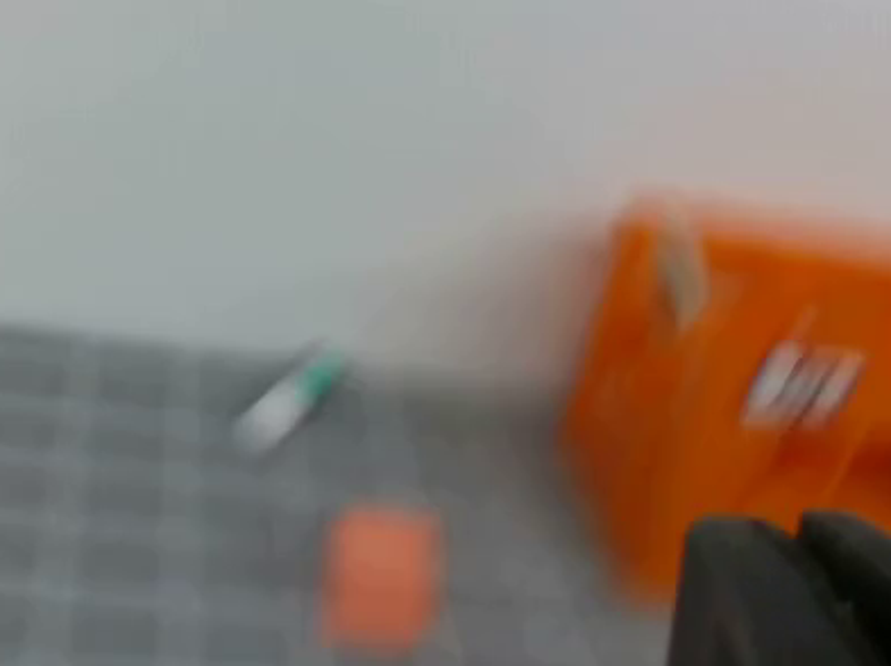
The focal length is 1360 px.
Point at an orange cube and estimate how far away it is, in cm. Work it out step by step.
Pixel: (386, 556)
Endpoints: (379, 649), (385, 508)
Span in pixels = √((385 − 379)² + (649 − 508)²) = 141 px
Actual span ≈ 5.4 cm
Depth = focal length × actual span ÷ span in pixels = 1360 × 5.4 ÷ 141 = 52.1 cm
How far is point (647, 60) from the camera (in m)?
0.61
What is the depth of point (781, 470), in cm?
54.6
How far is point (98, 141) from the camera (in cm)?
64.2
